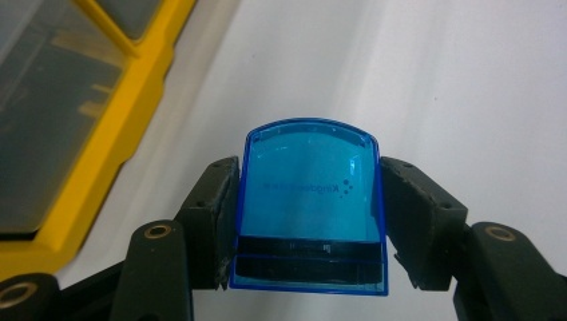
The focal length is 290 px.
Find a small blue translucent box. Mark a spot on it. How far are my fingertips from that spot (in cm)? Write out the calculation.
Where the fingertips would meet: at (308, 179), depth ≈ 11.4 cm
Small blue translucent box: at (312, 229), depth ≈ 8.2 cm
Ahead = object depth - fingertip depth = 8.2 - 11.4 = -3.2 cm
Right of the fingertips ≈ -0.1 cm
Down from the fingertips ≈ 1.2 cm
Distance = √(ahead² + right² + down²) = √((-3.2)² + (-0.1)² + 1.2²) = 3.4 cm
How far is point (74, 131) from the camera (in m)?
0.16
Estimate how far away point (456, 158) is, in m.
0.18
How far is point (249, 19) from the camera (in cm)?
21.8
